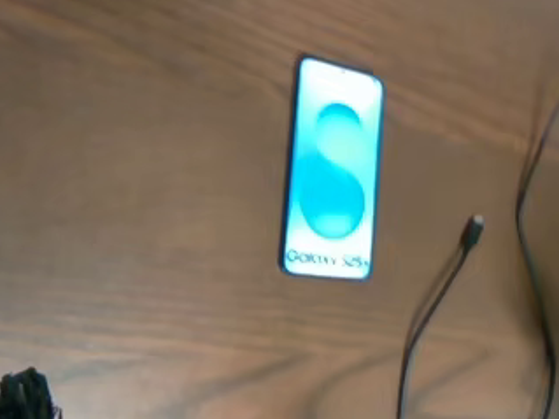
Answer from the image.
[request] Which one is closer to the lens, pixel column 226, row 191 or pixel column 428, row 37, in this image?
[reply] Pixel column 226, row 191.
[request] Please determine how far apart pixel column 70, row 118 and pixel column 431, row 174 are. A rough figure will do. Spell it out.
[reply] Twenty-eight centimetres.
[request] What's the camera's distance to pixel column 198, row 360? A rough figure will do. Spell it out.
[reply] Thirty-seven centimetres.
